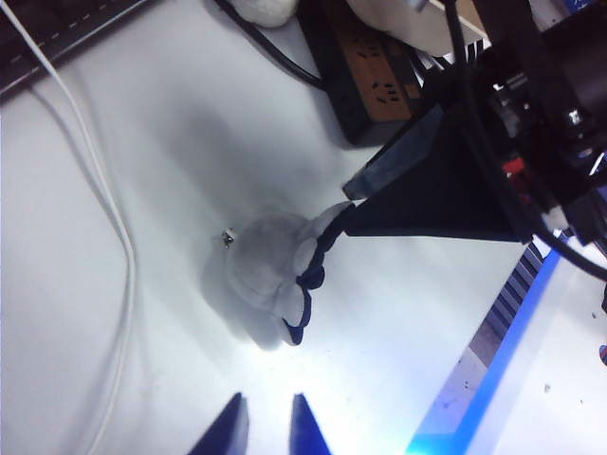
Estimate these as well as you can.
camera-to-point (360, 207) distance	21 centimetres.
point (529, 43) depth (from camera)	15 centimetres.
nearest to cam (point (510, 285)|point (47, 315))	Point (47, 315).
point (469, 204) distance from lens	18 centimetres.
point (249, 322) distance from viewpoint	27 centimetres.
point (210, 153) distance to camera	30 centimetres.
